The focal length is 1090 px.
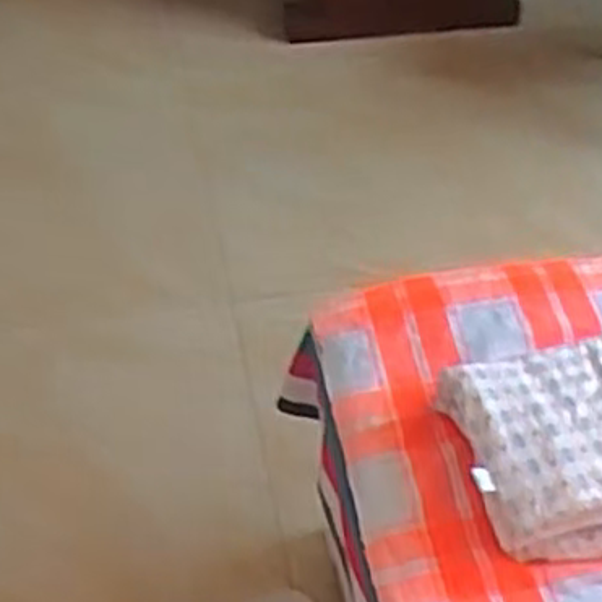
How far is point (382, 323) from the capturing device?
1.32 metres

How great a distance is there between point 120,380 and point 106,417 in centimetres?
7.1

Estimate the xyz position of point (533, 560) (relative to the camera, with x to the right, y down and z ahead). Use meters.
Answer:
(0.232, 0.260, 1.070)

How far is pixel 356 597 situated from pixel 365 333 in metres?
0.31

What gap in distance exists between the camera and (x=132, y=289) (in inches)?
81.39

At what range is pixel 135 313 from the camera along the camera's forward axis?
2.01 meters

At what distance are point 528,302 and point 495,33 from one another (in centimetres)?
169.9

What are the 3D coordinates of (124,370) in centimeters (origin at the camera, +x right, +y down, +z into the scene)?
(-31.9, 12.6, 197.8)

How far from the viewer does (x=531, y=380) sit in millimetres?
1152

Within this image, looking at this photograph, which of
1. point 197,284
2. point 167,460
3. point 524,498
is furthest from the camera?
point 197,284

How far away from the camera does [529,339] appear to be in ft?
4.22

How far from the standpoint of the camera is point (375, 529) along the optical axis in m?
1.14

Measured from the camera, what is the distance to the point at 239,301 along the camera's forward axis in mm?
2058

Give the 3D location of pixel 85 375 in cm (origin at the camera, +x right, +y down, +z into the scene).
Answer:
(-39.3, 13.7, 200.4)

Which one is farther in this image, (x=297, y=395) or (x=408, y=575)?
(x=297, y=395)

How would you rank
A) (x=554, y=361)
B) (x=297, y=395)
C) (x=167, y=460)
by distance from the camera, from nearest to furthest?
1. (x=554, y=361)
2. (x=297, y=395)
3. (x=167, y=460)

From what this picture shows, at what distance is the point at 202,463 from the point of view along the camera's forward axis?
74.14 inches

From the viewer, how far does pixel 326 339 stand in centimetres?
132.4

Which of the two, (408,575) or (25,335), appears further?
(25,335)

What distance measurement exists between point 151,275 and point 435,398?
40.34 inches

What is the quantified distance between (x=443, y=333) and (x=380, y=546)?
323mm

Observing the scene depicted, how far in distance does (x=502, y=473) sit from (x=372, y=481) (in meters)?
0.15

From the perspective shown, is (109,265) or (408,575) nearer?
(408,575)
